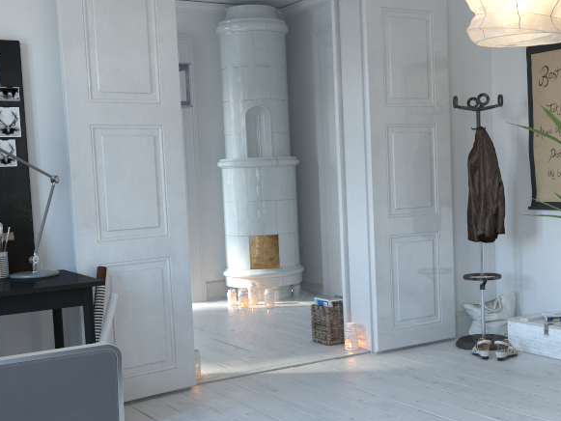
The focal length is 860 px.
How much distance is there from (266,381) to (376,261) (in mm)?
1097

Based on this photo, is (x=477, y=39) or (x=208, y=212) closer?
(x=477, y=39)

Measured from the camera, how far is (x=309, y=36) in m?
8.31

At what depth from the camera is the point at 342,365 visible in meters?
5.26

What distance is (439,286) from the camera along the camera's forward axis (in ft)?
18.9

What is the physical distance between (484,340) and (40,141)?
2.82 m

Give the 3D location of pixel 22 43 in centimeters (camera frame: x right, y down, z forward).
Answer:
(-129, -84, 447)

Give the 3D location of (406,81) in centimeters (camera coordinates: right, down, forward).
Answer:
(82, -84, 557)

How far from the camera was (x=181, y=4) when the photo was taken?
317 inches

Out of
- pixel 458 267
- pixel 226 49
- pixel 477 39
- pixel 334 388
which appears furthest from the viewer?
pixel 226 49

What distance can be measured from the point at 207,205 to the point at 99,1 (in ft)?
12.9

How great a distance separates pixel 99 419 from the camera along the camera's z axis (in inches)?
88.6

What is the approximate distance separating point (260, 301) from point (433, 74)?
3167 millimetres

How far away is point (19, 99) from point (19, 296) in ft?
3.73

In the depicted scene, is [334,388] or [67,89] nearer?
[67,89]

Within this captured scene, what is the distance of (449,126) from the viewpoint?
18.9ft

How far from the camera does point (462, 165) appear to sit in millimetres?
5931

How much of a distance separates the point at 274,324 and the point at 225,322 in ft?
1.46

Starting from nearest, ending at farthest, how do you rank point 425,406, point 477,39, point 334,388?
point 477,39 → point 425,406 → point 334,388

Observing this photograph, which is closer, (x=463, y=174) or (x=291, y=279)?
(x=463, y=174)

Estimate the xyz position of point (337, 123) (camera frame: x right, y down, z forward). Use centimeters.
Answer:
(38, -58, 575)

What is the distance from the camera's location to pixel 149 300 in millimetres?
4695

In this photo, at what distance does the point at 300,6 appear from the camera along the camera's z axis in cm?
825
